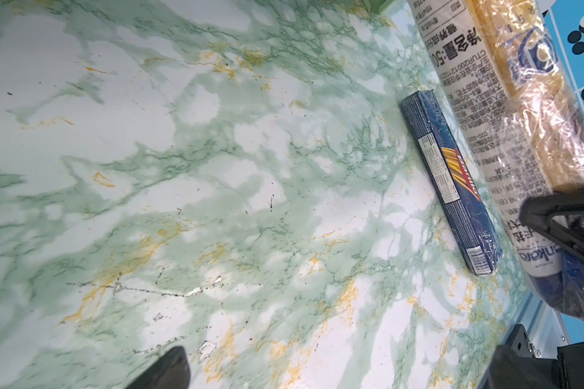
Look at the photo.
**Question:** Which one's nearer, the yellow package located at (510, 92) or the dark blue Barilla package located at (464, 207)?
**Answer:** The yellow package

